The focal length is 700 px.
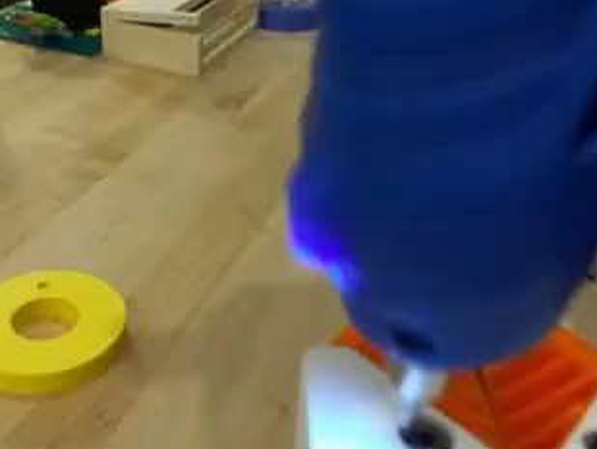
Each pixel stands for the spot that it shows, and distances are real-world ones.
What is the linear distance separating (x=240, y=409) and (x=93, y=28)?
0.57m

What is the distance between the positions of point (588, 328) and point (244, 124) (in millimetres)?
347

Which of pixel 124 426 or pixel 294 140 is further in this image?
pixel 294 140

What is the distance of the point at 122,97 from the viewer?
684mm

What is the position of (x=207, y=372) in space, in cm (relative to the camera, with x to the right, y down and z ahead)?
(-5.1, 8.2, 38.7)

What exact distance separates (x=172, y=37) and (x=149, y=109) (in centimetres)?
10.5

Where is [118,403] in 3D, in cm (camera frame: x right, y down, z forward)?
(-9.4, 9.4, 36.1)

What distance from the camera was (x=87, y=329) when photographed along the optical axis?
38.4cm

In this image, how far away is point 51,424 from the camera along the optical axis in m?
0.35

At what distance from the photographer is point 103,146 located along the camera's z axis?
59.7 centimetres

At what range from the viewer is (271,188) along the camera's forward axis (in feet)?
1.85

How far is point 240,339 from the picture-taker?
412 mm

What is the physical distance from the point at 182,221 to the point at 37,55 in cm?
36.1

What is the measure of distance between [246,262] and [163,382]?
123mm

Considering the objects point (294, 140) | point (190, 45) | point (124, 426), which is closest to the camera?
point (124, 426)

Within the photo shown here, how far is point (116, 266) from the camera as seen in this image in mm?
459

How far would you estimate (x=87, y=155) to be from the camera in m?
0.58

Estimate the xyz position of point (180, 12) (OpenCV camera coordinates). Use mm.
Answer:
(-120, -214, 723)

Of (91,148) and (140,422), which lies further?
(91,148)

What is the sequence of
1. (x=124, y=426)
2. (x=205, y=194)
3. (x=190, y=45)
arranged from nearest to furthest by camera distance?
(x=124, y=426) → (x=205, y=194) → (x=190, y=45)

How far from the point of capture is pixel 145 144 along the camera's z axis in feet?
1.99

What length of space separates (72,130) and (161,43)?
0.17 metres

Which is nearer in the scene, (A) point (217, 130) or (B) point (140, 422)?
(B) point (140, 422)
